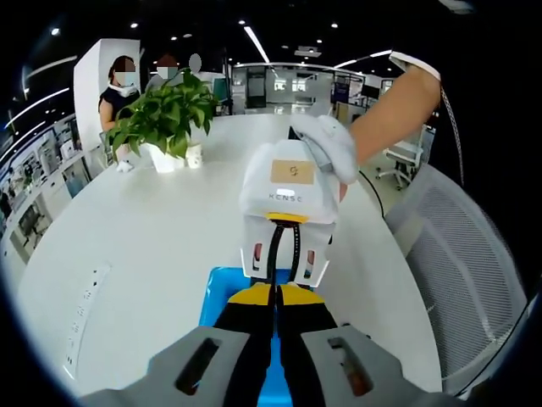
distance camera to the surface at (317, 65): 441.2 cm
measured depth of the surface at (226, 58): 127.0 cm
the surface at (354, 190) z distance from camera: 44.7 cm
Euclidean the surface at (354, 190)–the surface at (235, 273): 37.8 cm
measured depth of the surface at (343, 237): 31.1 cm
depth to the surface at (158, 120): 39.0 cm
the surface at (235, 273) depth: 20.4 cm
